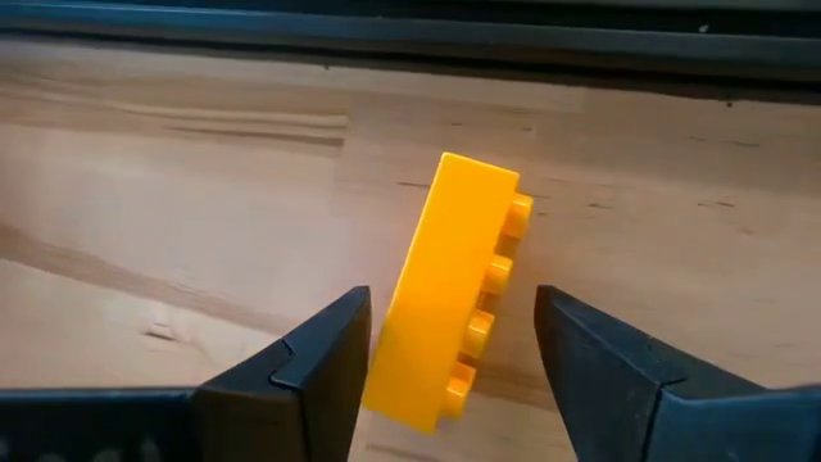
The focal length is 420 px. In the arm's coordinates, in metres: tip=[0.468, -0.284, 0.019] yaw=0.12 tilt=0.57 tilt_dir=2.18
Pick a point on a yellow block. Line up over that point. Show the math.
Yellow block: pixel (452, 289)
Where the gripper would land: (457, 302)
Error right in the image ≈ 0.000 m
Error up in the image ≈ 0.003 m
Image right, in the arm's axes = (cos(yaw), sin(yaw)) = (cos(0.12), sin(0.12)) = (0.993, 0.120)
Image up, in the arm's axes = (-sin(yaw), cos(yaw)) = (-0.120, 0.993)
Move = error right * image right + error up * image up = 0.000 * (0.993, 0.120) + 0.003 * (-0.120, 0.993) = (0.000, 0.003) m
New position = tip + move = (0.468, -0.284) + (0.000, 0.003) = (0.468, -0.281) m
Distance to move = sqrt(0.000^2 + 0.003^2) = 0.003 m
Lined up before moving (within 0.02 m)? 0.003 < 0.02, so yes
